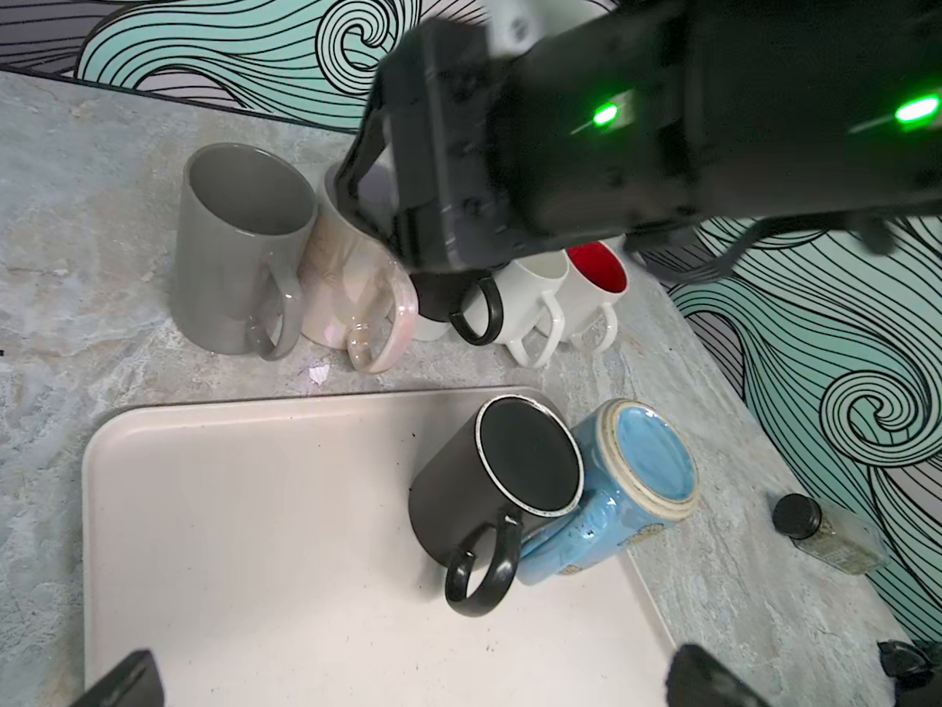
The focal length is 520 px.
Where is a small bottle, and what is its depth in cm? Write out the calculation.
Position in the image: (823, 527)
Endpoints: (818, 558), (843, 508)
Span in the image = √((843 - 818)² + (558 - 508)²) = 56 px
Physical span ≈ 5.5 cm
Distance from the camera = focal length × physical span / span in the image = 520 × 5.5 / 56 = 51.1 cm
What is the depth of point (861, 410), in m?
0.634
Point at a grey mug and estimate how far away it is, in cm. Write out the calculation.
Position in the image: (219, 240)
Endpoints: (175, 241), (300, 258)
Span in the image = √((300 - 175)² + (258 - 241)²) = 126 px
Physical span ≈ 8.1 cm
Distance from the camera = focal length × physical span / span in the image = 520 × 8.1 / 126 = 33.4 cm
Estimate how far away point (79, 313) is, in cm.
35.6
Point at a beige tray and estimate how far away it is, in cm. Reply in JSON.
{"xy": [354, 705], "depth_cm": 29.5}
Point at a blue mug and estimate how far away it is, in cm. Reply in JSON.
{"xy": [637, 460], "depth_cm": 33.5}
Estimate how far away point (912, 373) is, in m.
0.594
